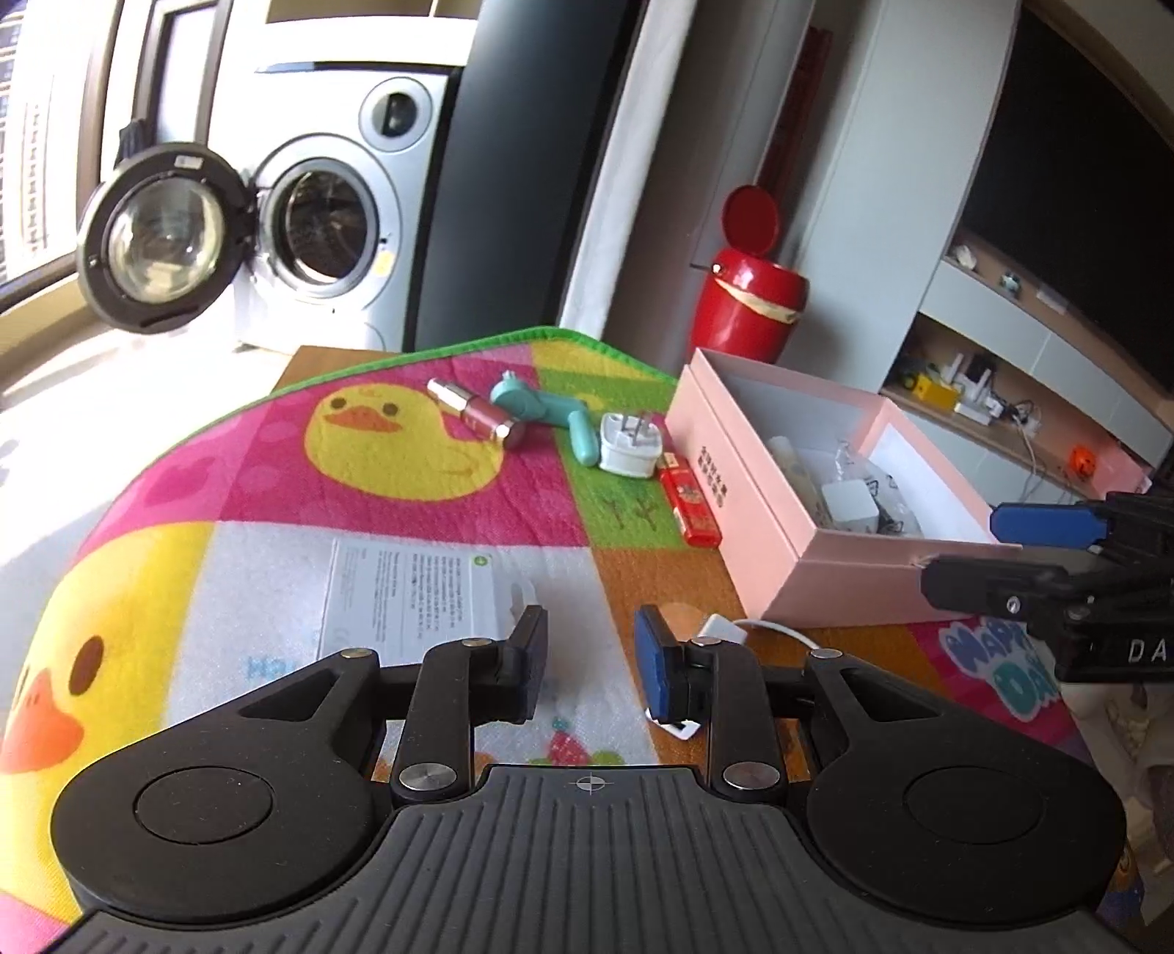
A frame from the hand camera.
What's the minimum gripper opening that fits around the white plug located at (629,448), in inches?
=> Maybe 1.6 inches.
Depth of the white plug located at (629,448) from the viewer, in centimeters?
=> Estimated at 34.4 centimeters.
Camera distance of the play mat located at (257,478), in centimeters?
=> The camera is 25.8 centimeters from the play mat located at (257,478).
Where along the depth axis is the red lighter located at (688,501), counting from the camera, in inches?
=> 13.1 inches, roughly.
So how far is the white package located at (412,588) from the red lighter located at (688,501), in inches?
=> Approximately 7.3 inches.
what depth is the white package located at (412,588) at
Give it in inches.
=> The white package located at (412,588) sits about 8.1 inches away.
